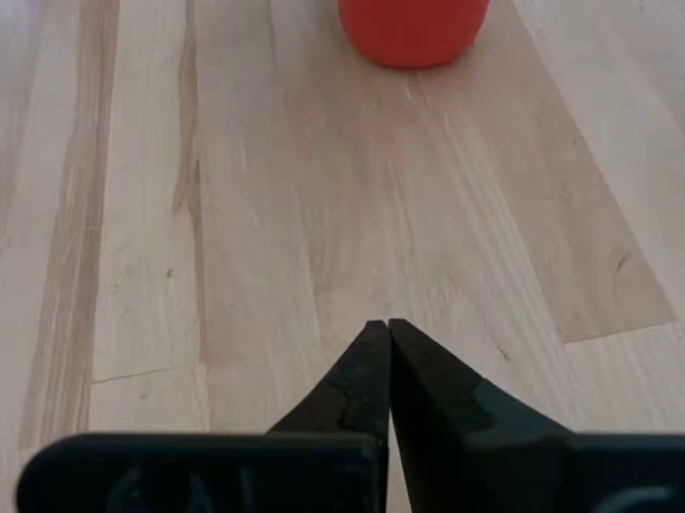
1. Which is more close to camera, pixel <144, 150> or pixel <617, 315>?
pixel <617, 315>
